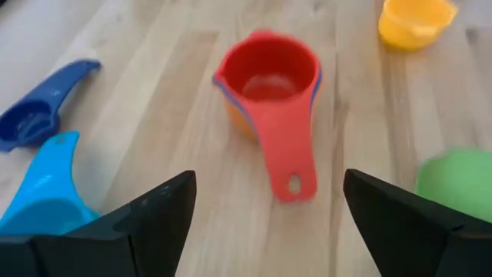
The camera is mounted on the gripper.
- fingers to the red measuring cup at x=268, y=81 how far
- Around 5.9 inches.
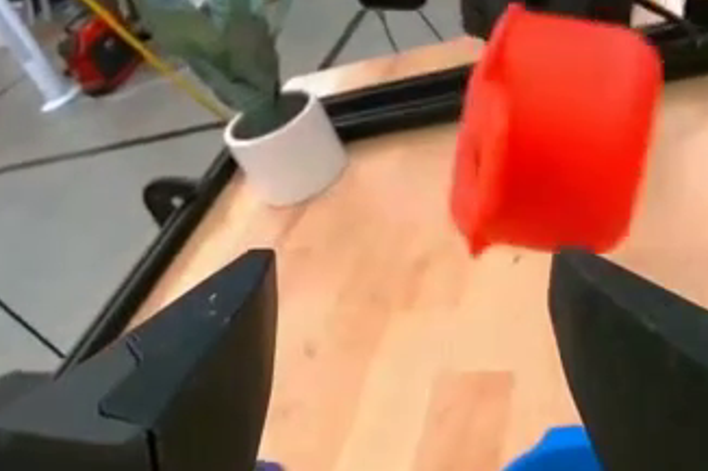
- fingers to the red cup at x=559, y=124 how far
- Around 3.9 inches.
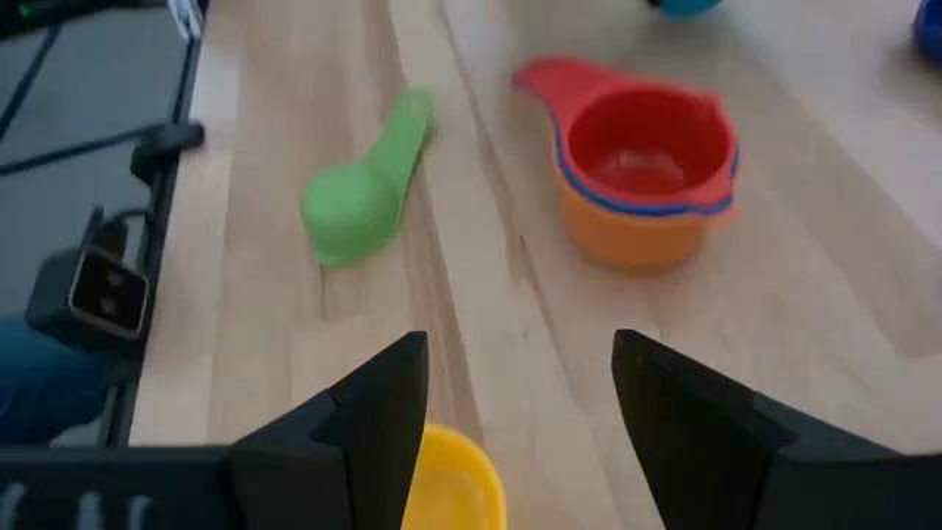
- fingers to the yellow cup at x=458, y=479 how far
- Around 4.6 inches.
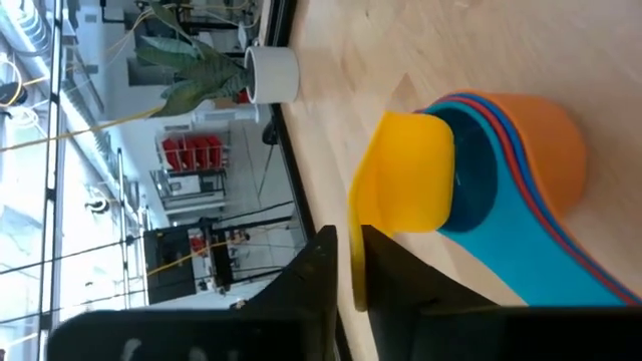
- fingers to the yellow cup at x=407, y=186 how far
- Around 2.2 inches.
